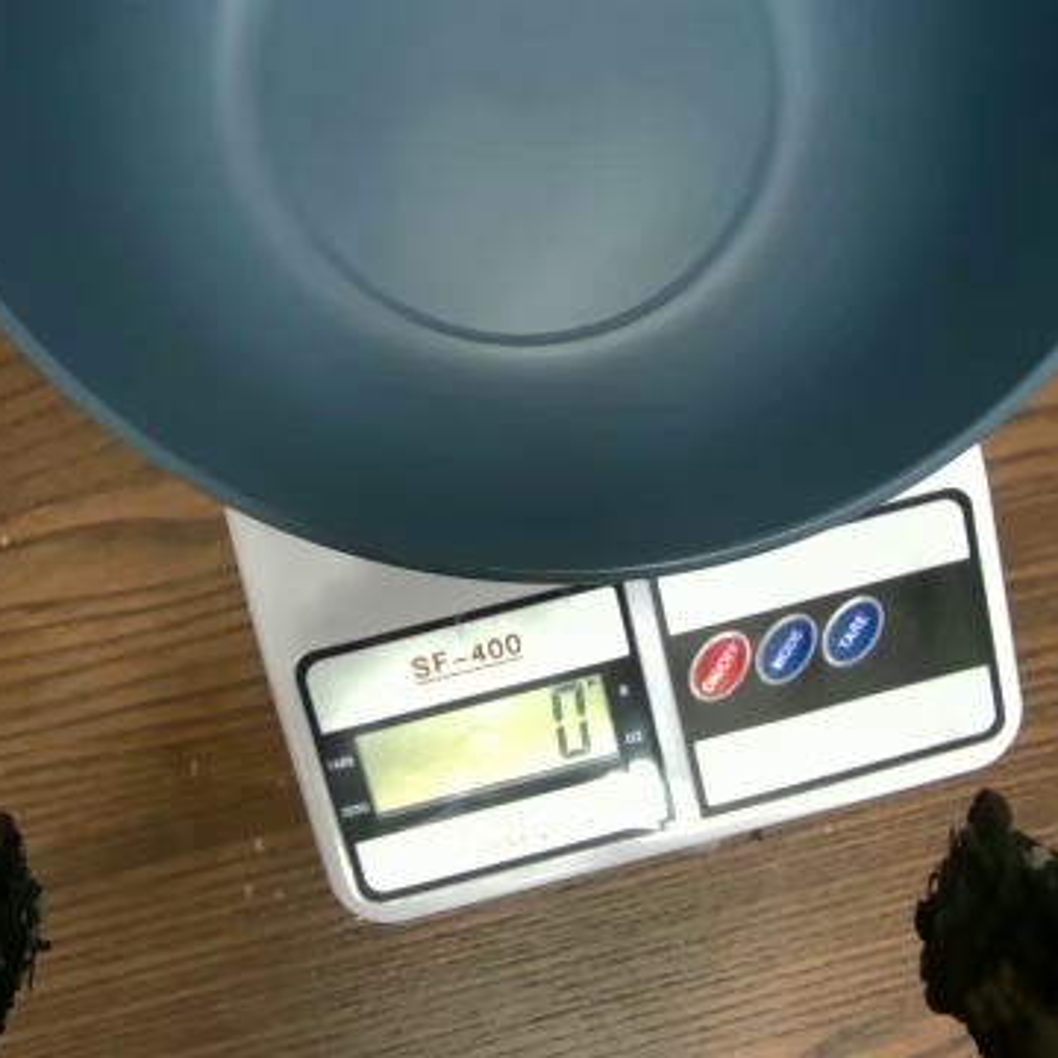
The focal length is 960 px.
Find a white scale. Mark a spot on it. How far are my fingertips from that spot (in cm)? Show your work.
Where the fingertips would meet: pixel (494, 869), depth: about 9.5 cm
White scale: pixel (548, 733), depth: about 19.7 cm
Forward = object depth - fingertip depth = 19.7 - 9.5 = 10.2 cm
Right of the fingertips: about 1.0 cm
Down from the fingertips: about 0.8 cm
Distance = sqrt(forward^2 + right^2 + down^2) = sqrt(10.2^2 + 1.0^2 + 0.8^2) = 10.3 cm
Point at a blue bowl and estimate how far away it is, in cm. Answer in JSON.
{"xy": [548, 283], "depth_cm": 18.0}
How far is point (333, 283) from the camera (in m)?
0.17
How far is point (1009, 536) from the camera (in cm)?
21.8
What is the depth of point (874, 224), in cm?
16.2
